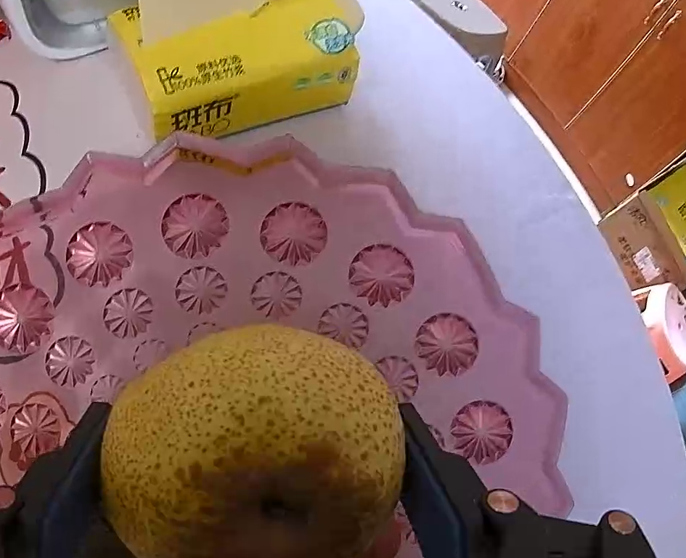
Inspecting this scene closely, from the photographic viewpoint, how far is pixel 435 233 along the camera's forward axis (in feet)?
0.627

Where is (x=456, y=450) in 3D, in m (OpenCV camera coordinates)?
(0.055, 0.076, 0.189)

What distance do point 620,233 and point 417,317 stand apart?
1.397 meters

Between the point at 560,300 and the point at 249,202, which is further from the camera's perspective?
the point at 560,300

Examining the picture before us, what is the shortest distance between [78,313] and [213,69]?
141 mm

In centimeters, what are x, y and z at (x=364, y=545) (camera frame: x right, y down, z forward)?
(0.7, 5.6, 8.3)

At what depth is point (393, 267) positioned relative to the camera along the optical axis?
199 millimetres

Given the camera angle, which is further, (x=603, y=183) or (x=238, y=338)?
(x=603, y=183)

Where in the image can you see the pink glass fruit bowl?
[300, 218]

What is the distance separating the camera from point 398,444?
90mm

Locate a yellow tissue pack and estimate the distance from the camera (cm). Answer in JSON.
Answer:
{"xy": [249, 65], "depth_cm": 21.7}

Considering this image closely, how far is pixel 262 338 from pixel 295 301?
114 millimetres

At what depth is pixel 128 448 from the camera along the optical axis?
7.3 centimetres

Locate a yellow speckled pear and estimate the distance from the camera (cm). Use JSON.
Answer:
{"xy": [252, 461], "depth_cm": 7.1}

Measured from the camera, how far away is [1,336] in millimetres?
136

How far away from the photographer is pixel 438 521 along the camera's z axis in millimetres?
77

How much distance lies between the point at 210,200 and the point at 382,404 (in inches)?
4.90

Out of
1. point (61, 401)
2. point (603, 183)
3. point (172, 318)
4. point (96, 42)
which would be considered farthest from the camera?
point (603, 183)

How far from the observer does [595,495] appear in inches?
9.70

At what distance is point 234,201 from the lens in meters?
0.183
